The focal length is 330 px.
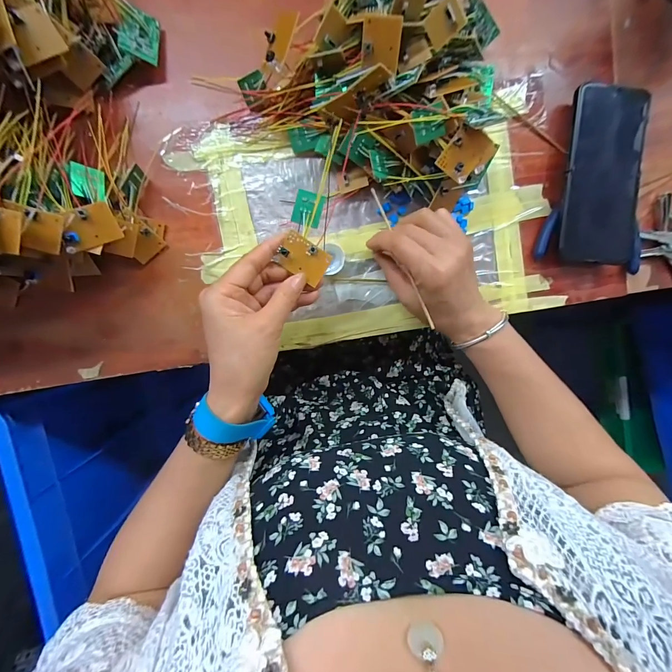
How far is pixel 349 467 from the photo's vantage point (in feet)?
0.77

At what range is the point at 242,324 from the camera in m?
0.24

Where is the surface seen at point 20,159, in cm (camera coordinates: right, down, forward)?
(-24.7, -13.8, 26.0)

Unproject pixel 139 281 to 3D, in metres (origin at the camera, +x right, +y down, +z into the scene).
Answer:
(-0.195, -0.054, 0.330)

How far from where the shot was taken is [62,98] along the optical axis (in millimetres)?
302

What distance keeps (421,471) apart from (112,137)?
1.312 feet

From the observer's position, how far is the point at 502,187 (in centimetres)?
35.4

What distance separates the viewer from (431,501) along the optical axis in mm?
208

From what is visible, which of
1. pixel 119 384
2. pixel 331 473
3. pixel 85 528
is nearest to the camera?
pixel 331 473

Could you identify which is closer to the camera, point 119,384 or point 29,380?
point 29,380

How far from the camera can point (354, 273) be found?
0.34 m

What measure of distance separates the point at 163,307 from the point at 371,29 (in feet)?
1.01

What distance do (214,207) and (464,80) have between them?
258 millimetres

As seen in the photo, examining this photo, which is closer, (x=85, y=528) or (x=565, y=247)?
(x=565, y=247)

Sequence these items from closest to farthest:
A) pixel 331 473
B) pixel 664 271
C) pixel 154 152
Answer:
pixel 331 473 → pixel 154 152 → pixel 664 271

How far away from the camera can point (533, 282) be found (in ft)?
1.19

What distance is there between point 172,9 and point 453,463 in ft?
1.61

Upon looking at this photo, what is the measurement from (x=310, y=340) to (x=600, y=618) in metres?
0.28

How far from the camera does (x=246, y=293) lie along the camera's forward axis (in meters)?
0.27

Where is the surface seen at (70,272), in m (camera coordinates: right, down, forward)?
(-0.238, -0.057, 0.297)

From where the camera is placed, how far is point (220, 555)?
20.1cm

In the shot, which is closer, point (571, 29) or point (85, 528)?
point (571, 29)

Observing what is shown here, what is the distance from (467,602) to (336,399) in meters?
0.25
